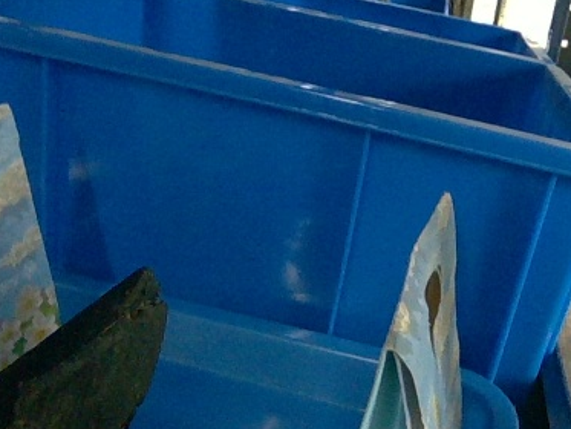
Input: How big is the sideways gap from the hand to the edge-on bag at pixel x=420, y=376, and which way?
Output: 0.006 metres to the right to line up with the edge-on bag at pixel x=420, y=376.
Input: Given the wrist camera frame, should the end effector be moved up or down to point directly at the edge-on bag at pixel x=420, y=376?
Output: Nudge it down.
Input: Tell me the distance from the viewpoint to the edge-on bag at pixel x=420, y=376.
Output: About 0.169 metres.
